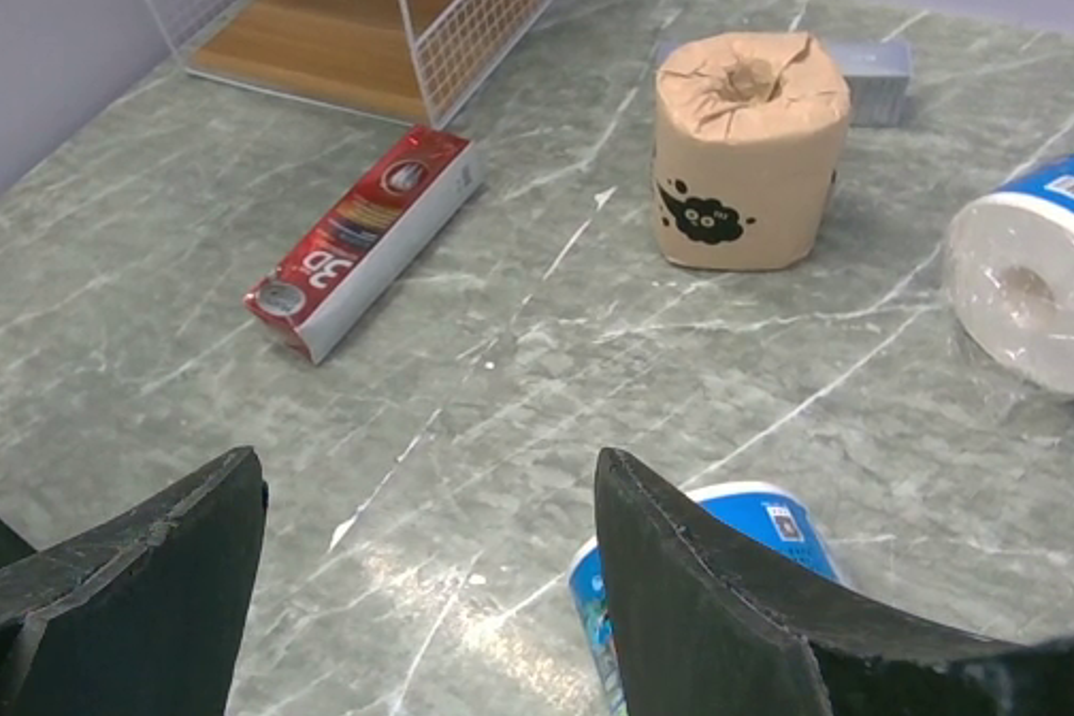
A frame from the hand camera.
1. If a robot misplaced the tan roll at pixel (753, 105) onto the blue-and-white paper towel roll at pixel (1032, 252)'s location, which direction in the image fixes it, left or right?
left
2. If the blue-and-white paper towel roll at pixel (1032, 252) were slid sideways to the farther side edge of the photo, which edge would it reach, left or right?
left
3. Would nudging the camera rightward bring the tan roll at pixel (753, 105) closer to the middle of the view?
yes
